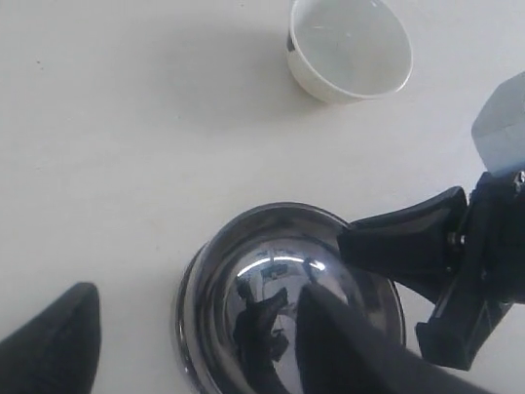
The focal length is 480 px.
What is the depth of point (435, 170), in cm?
48.1
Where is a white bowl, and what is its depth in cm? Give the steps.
Pixel: (348, 46)
Edges: (287, 51), (411, 51)
Size in pixels = 411 - 287 = 124 px
Physical size ~ 11.8 cm
Depth = focal length * physical size / size in pixels = 480 * 11.8 / 124 = 45.7 cm
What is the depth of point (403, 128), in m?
0.487
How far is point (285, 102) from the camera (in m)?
0.458
